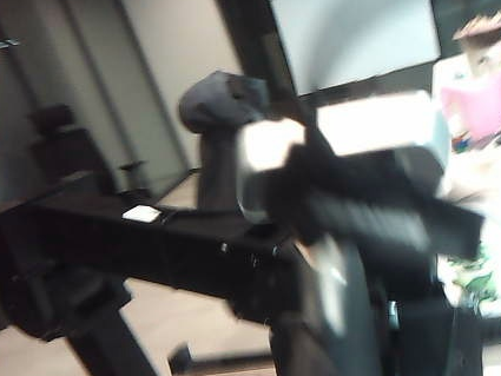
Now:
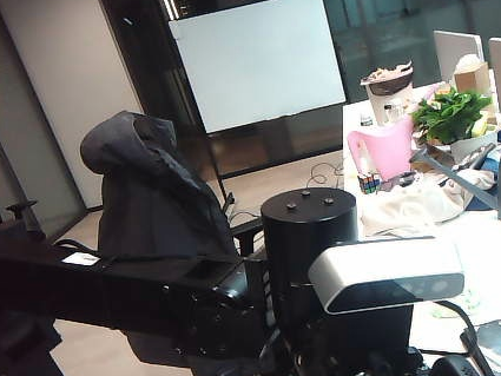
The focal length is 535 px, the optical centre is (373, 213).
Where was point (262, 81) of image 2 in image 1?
[354, 40]
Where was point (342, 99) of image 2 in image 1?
[436, 56]
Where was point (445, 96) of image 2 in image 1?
out of view
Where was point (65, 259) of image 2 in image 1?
[125, 214]
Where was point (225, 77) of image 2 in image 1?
[319, 36]
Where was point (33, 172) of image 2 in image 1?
[146, 134]
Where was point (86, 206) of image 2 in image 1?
[189, 167]
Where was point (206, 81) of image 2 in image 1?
[301, 42]
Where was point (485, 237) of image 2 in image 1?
out of view
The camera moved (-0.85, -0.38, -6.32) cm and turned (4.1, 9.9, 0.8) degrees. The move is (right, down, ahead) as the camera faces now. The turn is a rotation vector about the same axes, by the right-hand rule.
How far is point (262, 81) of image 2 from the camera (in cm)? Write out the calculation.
Same point in image 1: (354, 40)
Lens distortion: small
With the camera's turn undone = (354, 40) rotated by (-4.1, -9.9, -0.8) degrees = (259, 79)
Disparity in x = 259 - 262 = -3 px, too small to triangulate
Depth ≈ 437.1 cm
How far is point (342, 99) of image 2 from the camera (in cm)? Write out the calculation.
Same point in image 1: (436, 56)
Lens distortion: small
With the camera's turn undone = (436, 56) rotated by (-4.1, -9.9, -0.8) degrees = (341, 97)
Disparity in y = 97 - 99 = -2 px, too small to triangulate
Depth ≈ 446.9 cm
